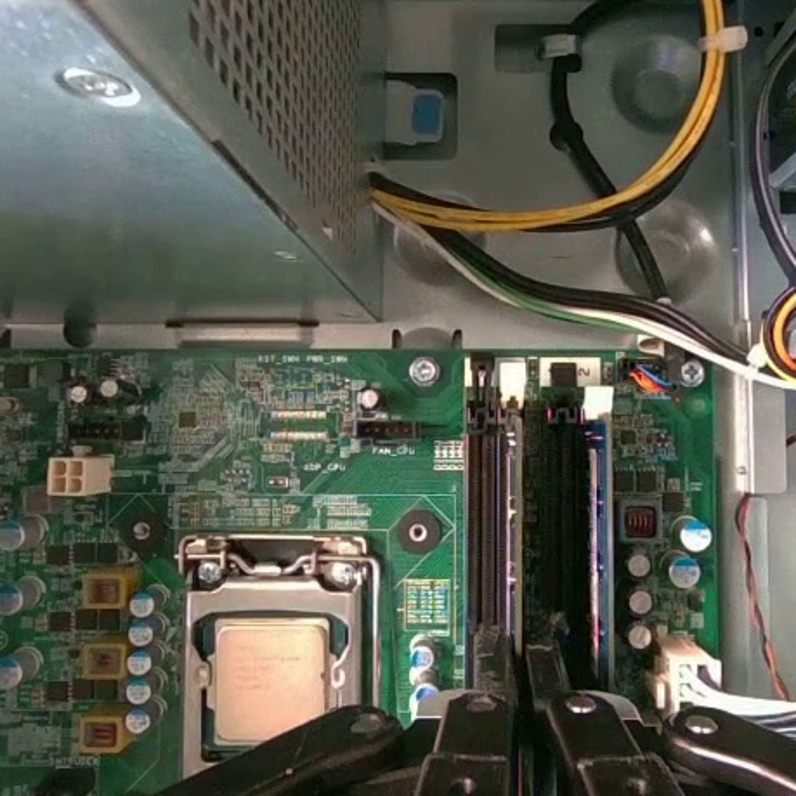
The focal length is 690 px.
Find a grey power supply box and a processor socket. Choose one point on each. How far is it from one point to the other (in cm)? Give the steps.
Grey power supply box: at (150, 139), depth: about 7.2 cm
Processor socket: at (278, 665), depth: about 17.8 cm
Offset in the image plane: about 10.0 cm
Depth offset = 17.8 - 7.2 = 10.6 cm
Distance = sqrt(offset in the image plane^2 + depth offset^2) = sqrt(10.0^2 + 10.6^2) = 14.6 cm
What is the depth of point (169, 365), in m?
0.189
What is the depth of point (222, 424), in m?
0.187
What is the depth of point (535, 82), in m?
0.203
